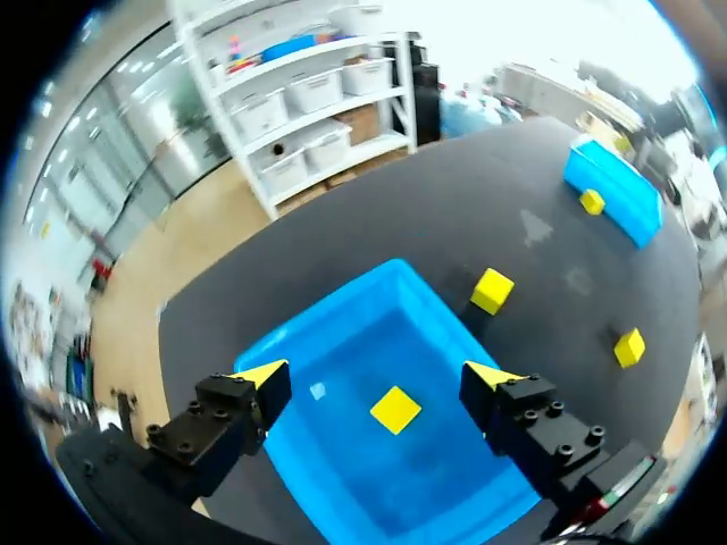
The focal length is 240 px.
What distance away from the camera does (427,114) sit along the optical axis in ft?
4.805

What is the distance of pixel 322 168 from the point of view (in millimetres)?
1402

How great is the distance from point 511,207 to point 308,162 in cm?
141.6

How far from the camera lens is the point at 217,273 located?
0.317 meters

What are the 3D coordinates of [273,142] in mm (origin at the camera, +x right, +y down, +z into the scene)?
(-586, -783, 1135)

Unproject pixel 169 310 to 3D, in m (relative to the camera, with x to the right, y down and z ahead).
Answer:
(-0.348, 0.056, 0.293)

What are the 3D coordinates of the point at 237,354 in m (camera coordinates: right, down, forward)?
(-0.164, 0.093, 0.243)

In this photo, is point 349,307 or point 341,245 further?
point 341,245

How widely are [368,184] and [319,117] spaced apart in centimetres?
110.9

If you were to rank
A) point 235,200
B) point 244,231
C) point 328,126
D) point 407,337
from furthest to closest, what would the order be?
point 235,200, point 244,231, point 328,126, point 407,337

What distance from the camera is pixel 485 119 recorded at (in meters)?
1.234

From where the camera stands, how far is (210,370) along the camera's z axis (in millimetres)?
234

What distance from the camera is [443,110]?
1.491 m

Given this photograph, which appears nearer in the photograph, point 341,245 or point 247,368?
point 247,368

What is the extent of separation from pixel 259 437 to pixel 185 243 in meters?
2.223

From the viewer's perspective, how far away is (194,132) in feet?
5.824

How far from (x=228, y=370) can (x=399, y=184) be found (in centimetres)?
35.7

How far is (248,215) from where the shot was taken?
1.582 meters

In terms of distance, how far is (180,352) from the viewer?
25.2cm

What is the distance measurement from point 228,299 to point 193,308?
0.076m

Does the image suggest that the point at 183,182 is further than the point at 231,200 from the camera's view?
Yes

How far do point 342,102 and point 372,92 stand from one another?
0.687 ft

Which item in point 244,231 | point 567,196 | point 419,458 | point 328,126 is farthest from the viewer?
point 244,231
